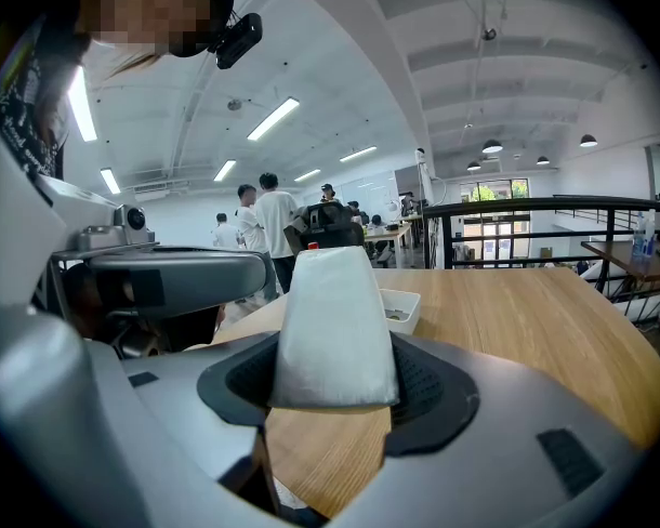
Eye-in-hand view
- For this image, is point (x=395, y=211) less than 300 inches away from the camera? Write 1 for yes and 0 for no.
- 1
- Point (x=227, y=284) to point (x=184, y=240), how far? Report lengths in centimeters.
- 573 centimeters
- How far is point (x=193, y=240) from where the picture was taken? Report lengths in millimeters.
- 4063 millimeters
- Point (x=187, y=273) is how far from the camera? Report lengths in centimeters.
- 7 centimeters
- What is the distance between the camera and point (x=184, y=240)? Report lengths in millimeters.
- 3899 millimeters
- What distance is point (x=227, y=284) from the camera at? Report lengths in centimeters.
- 8 centimeters
